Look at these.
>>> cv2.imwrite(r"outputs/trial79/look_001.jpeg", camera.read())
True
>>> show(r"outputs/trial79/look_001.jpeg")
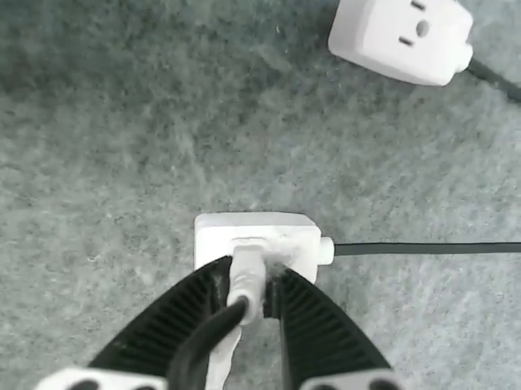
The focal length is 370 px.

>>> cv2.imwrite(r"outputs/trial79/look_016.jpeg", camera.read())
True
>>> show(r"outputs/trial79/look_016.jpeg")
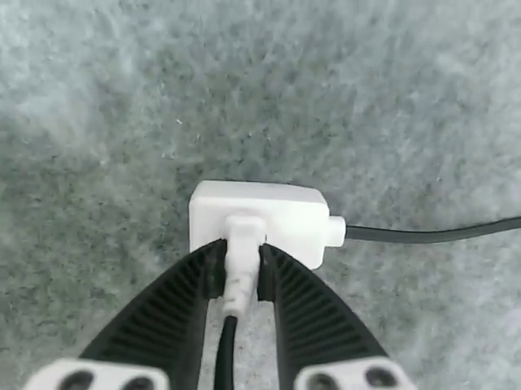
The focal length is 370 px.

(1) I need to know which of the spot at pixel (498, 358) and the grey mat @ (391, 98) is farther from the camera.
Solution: the spot at pixel (498, 358)
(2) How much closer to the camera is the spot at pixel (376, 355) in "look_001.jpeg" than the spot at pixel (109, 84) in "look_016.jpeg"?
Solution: 0.044 m
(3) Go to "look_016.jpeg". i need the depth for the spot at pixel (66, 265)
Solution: 0.149 m
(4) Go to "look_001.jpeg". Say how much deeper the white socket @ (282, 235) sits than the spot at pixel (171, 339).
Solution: 0.046 m
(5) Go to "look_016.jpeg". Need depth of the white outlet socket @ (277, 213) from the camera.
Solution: 0.126 m
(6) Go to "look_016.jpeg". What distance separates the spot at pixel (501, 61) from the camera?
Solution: 0.128 m
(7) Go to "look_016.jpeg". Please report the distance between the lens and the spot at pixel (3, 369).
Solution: 0.169 m
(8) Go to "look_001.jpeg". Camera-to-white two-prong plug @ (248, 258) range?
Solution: 0.121 m
